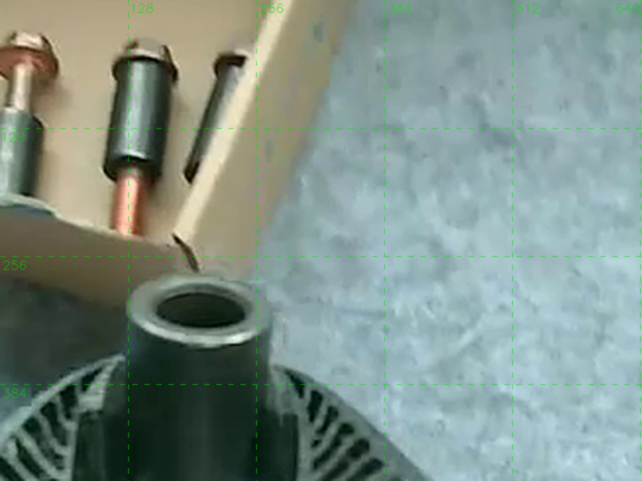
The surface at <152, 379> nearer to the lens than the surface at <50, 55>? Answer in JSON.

{"result": true}

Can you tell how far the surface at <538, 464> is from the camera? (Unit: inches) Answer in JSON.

{"result_in": 8.5}

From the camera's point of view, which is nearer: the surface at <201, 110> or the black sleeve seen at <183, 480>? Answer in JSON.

{"result": "black sleeve seen at <183, 480>"}

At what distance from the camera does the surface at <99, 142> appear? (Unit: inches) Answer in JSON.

{"result_in": 10.7}

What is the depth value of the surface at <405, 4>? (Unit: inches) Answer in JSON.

{"result_in": 11.5}

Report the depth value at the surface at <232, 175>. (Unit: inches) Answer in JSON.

{"result_in": 8.4}

